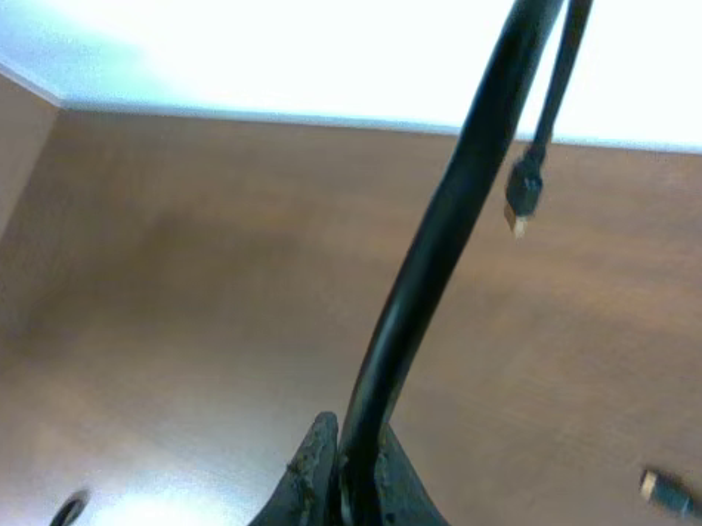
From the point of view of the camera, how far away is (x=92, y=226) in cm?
74.0

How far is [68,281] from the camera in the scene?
724mm

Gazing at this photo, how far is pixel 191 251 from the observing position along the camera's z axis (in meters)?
0.620

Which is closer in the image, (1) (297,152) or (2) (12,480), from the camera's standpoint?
(1) (297,152)

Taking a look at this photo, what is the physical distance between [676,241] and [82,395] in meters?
0.689

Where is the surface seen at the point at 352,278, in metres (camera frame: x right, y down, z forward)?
(0.002, 0.016, 0.497)

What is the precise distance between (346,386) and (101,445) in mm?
344

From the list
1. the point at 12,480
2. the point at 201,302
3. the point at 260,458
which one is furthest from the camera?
the point at 12,480

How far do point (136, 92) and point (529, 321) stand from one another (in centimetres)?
63.2

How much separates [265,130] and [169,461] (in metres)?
0.413

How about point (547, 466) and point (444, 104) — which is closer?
point (547, 466)

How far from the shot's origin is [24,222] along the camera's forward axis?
83.8 cm

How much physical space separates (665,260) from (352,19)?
0.308m

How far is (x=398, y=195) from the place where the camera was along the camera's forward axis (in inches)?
19.73

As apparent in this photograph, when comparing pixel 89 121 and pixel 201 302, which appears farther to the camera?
pixel 89 121

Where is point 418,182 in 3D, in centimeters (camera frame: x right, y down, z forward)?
(7.0, -8.3, 49.5)

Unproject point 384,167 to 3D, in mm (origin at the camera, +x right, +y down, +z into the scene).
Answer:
(37, -103, 520)

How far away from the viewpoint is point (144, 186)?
2.330ft

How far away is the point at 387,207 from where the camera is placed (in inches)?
19.79

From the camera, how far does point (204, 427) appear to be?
525 mm

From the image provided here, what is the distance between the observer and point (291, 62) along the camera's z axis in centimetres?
46.8

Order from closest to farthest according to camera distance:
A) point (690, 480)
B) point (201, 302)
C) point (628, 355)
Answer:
point (690, 480) < point (628, 355) < point (201, 302)

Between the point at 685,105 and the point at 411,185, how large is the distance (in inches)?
9.50
